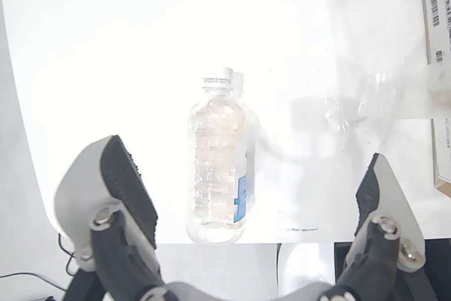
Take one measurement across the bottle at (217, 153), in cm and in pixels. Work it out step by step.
Actual span ≈ 17.2 cm
Opposite edges: (216, 244), (218, 71)
Apparent span = √((218 - 216)² + (244 - 71)²) = 173 px
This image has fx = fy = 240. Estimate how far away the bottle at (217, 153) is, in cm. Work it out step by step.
Distance from the camera = focal length · actual span / apparent span = 240 · 17.2 / 173 = 23.9 cm
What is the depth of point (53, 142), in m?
0.320
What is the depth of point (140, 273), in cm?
7.0
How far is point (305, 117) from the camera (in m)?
0.275
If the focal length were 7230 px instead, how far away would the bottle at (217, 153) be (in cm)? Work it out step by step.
Distance from the camera = focal length · actual span / apparent span = 7230 · 17.2 / 173 = 718.8 cm
